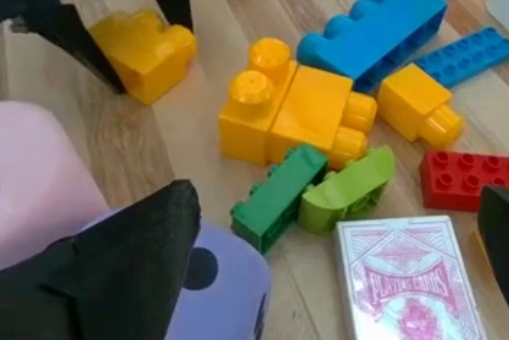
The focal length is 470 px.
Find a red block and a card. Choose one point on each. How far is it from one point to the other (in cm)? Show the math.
Red block: at (457, 172), depth ~ 28.8 cm
Card: at (408, 300), depth ~ 23.8 cm
Offset in the image plane ~ 7.3 cm
Depth offset = 28.8 - 23.8 = 5.0 cm
Distance = sqrt(offset in the image plane**2 + depth offset**2) = sqrt(7.3**2 + 5.0**2) = 8.8 cm
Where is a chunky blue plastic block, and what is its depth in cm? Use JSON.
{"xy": [368, 42], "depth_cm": 34.3}
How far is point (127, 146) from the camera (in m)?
0.306
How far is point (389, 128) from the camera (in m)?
0.334
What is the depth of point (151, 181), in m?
0.291
